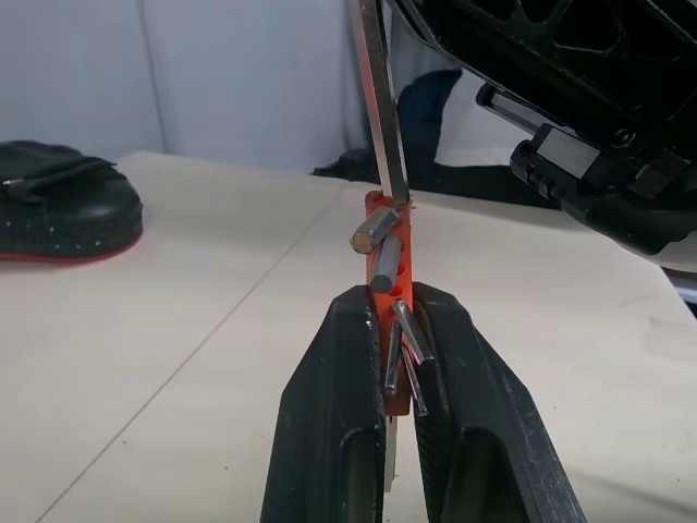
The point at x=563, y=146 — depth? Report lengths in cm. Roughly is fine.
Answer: 10
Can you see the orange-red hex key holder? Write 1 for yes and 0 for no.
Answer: 1
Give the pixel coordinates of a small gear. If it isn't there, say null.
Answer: null
